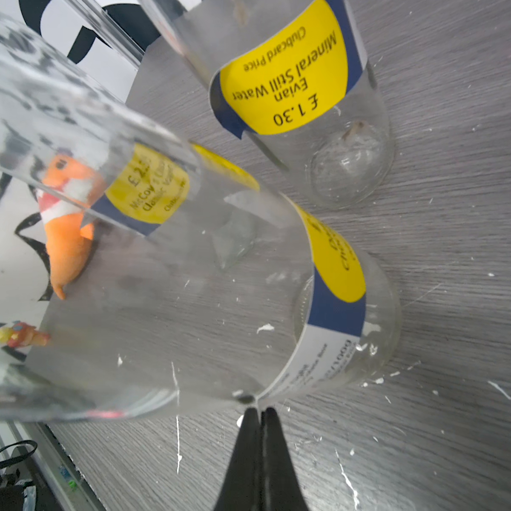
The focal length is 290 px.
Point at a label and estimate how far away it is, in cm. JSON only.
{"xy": [277, 87], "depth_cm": 11.4}
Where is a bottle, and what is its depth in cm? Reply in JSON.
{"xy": [277, 55], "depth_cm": 10.5}
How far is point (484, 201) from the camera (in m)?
0.151
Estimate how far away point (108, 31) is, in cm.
64.5
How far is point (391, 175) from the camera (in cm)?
18.9
